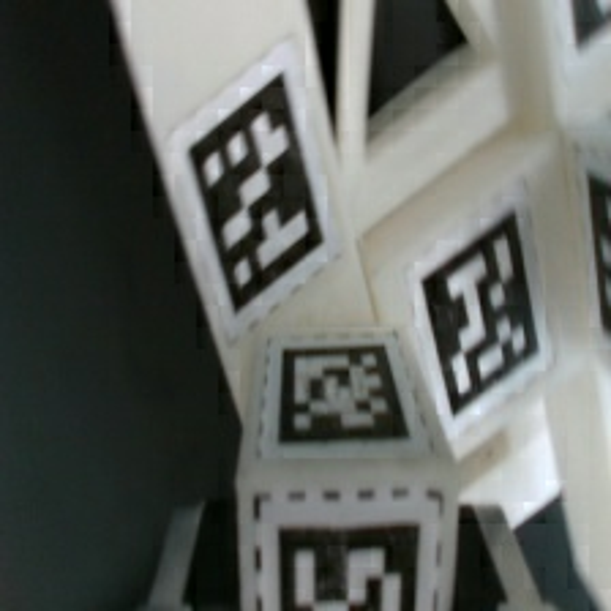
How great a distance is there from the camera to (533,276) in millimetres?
92

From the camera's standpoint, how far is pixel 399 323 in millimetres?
92

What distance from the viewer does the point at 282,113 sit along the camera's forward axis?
0.083 m

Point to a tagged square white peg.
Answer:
(347,437)

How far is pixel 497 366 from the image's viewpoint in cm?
9.5

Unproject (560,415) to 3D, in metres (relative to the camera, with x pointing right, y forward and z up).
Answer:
(0.062, 0.107, -0.016)

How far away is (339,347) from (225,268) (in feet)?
0.083

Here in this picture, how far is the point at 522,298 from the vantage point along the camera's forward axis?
9.2 centimetres

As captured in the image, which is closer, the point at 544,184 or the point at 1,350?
the point at 544,184

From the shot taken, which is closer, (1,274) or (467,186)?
(467,186)

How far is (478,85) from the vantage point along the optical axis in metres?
0.092

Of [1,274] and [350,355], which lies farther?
[1,274]

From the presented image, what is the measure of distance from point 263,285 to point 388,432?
0.036m

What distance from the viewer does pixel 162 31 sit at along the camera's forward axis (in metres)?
0.080

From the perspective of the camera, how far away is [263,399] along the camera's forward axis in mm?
69

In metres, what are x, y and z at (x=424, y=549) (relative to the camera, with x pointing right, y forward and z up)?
(0.016, 0.061, -0.020)

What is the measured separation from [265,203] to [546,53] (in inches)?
2.29

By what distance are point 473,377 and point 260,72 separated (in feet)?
0.191
